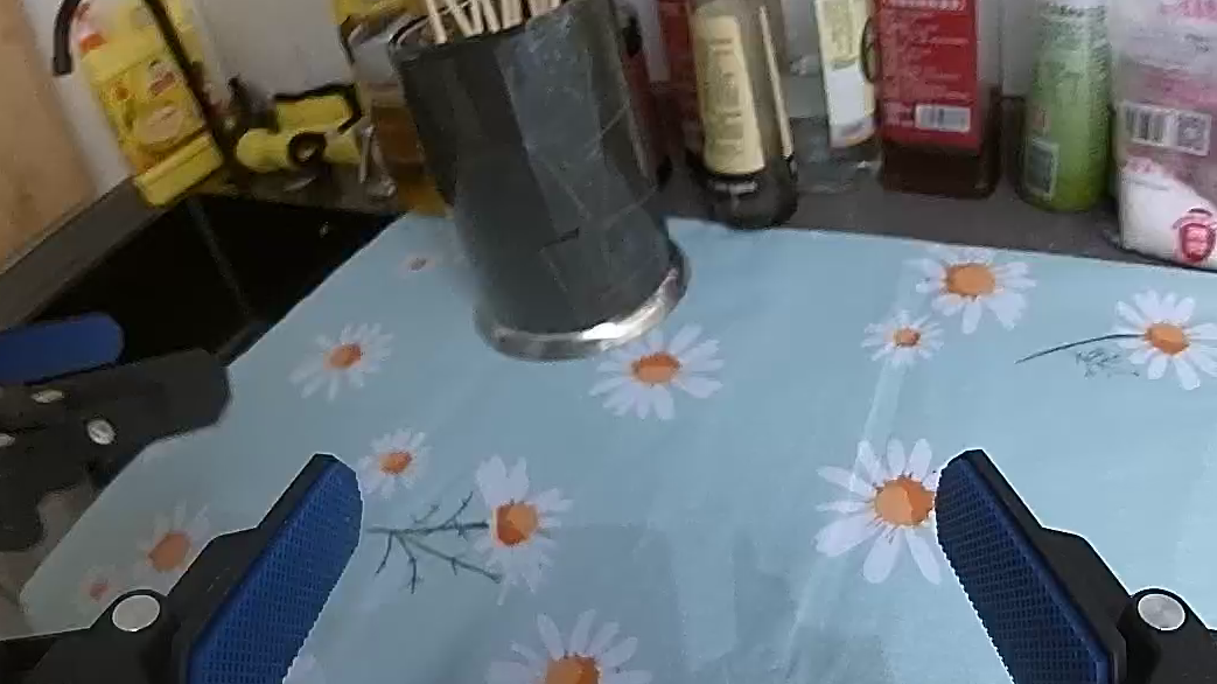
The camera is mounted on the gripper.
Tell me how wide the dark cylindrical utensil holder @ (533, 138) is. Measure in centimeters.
9.7 centimeters
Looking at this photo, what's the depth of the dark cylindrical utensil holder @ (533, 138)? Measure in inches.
11.6 inches
